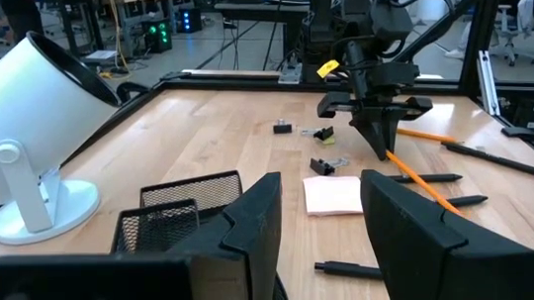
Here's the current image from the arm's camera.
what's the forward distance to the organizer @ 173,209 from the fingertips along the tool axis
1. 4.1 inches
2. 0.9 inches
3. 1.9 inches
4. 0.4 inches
1
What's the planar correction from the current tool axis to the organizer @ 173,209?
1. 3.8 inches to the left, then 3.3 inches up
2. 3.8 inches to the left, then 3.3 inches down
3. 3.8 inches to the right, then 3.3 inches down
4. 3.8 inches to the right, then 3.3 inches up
2
